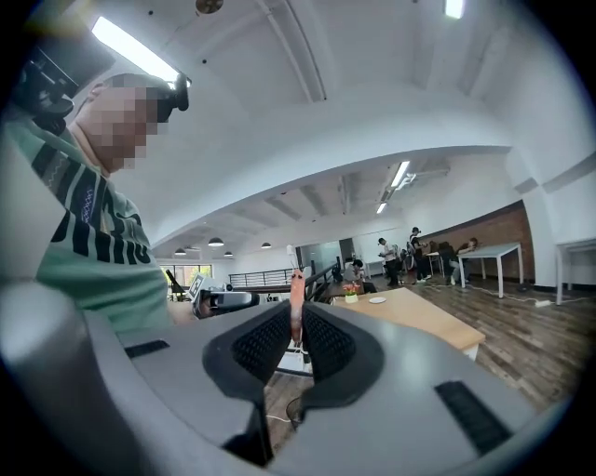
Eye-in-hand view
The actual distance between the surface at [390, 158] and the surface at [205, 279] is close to 5.9 ft.
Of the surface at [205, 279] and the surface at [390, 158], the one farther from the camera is the surface at [390, 158].
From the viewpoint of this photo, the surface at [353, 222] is 22.9 ft away.
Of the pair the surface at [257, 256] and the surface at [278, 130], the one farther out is the surface at [257, 256].
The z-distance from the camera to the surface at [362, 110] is 4.5 ft.
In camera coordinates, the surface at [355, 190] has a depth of 15.4 ft.
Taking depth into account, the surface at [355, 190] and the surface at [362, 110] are 11.6 ft apart.
